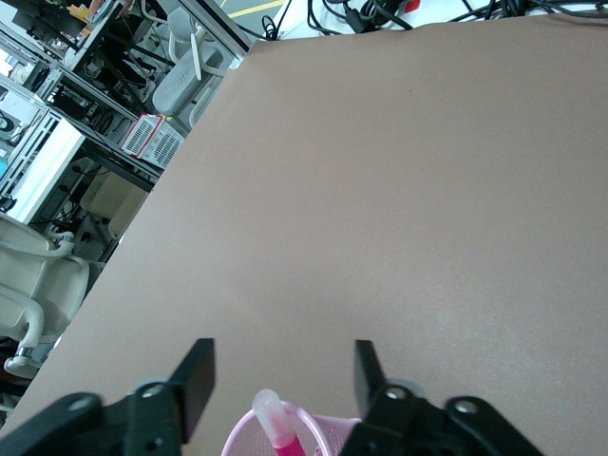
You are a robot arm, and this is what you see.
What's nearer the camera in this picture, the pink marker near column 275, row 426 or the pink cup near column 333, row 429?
Pretty sure it's the pink marker.
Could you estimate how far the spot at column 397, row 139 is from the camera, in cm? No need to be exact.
Roughly 39 centimetres from the viewpoint.
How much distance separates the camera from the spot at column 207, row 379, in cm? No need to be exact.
The spot at column 207, row 379 sits about 15 centimetres away.
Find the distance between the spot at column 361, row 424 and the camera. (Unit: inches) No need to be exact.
Somewhere near 4 inches.
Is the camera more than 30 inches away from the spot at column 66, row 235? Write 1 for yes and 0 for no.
1
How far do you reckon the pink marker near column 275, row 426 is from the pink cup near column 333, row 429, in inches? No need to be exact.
They're about 2 inches apart.
